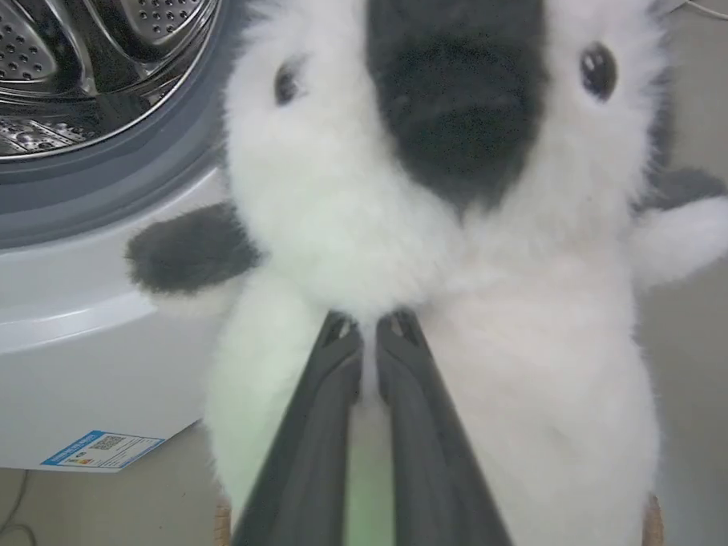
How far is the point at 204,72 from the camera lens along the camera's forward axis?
0.285 m

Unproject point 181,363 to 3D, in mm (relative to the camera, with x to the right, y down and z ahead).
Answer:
(-186, 92, 407)

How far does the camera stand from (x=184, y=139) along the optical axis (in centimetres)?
26.0

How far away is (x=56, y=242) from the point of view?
0.893ft

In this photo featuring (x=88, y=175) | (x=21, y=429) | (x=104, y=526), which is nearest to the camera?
(x=88, y=175)

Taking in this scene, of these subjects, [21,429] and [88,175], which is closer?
[88,175]

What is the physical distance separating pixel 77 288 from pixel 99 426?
20.4 centimetres

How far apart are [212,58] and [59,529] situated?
2.031 ft

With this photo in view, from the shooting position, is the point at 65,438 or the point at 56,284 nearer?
the point at 56,284

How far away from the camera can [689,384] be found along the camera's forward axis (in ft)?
1.298

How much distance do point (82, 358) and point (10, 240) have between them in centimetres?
12.2

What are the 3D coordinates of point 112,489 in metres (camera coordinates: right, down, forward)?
(-0.331, 0.285, 0.522)

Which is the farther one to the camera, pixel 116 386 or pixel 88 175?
pixel 116 386

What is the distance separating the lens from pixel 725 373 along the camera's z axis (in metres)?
0.390

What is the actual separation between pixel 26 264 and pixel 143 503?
0.376 metres

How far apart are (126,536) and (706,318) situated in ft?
2.413

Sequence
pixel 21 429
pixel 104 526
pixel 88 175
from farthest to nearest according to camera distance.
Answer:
pixel 104 526, pixel 21 429, pixel 88 175

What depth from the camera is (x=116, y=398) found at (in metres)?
0.398

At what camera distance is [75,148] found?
305 millimetres

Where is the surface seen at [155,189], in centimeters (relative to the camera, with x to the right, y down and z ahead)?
(-14.6, -5.8, 27.6)

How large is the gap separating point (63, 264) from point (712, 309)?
0.629 m

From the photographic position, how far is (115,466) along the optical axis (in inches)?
20.15

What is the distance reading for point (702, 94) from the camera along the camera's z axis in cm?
56.2
